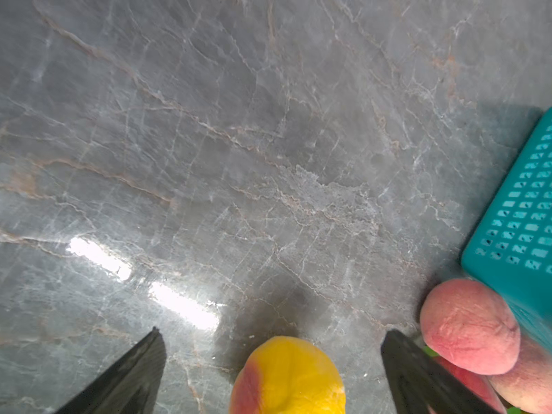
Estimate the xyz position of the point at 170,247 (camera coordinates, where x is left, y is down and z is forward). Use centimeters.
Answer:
(6.6, 2.4, 14.4)

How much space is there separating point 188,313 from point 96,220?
79 millimetres

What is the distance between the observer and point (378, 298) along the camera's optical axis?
22.3 centimetres

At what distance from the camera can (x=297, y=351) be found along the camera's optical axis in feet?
0.50

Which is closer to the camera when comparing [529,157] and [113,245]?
[113,245]

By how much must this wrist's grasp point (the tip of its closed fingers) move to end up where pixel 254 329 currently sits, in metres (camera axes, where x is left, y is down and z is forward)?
(0.016, 0.038, 0.084)

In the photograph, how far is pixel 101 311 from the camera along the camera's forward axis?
13.7cm

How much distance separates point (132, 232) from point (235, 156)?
2.94 inches

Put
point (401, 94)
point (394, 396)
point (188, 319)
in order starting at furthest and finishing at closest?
point (401, 94) > point (188, 319) > point (394, 396)

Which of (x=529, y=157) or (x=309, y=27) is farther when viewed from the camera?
(x=529, y=157)

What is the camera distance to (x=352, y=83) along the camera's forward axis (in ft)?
0.56

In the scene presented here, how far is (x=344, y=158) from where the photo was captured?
7.04 inches

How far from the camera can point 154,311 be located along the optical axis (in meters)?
0.15

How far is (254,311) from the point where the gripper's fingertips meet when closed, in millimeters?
85

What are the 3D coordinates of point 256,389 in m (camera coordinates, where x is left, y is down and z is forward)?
(0.012, 0.104, 0.140)

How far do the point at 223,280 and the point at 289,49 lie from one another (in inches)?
5.91

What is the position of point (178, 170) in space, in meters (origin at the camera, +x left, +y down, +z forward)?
(0.058, -0.020, 0.138)

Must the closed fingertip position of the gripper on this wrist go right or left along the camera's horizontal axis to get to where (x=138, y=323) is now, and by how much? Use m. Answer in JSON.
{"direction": "left", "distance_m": 0.086}

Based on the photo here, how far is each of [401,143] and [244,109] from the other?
13.6 centimetres

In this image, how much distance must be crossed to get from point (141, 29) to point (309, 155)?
0.12m

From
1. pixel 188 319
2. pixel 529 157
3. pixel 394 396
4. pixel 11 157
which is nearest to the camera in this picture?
pixel 394 396

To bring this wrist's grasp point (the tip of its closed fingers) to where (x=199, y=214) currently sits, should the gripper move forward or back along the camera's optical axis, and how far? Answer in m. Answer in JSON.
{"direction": "forward", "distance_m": 0.052}

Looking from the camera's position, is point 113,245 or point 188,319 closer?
point 113,245

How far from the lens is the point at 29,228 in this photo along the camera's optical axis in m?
0.12

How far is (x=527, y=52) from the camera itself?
0.759 ft

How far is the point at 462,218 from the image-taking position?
24.5 centimetres

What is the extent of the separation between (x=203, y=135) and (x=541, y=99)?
0.35 metres
